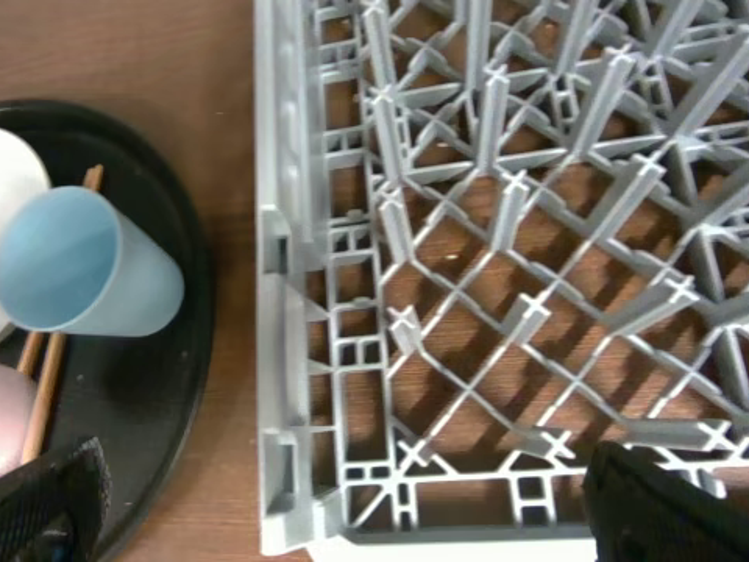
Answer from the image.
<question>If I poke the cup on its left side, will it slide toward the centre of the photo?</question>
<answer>yes</answer>
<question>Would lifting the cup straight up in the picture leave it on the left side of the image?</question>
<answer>yes</answer>
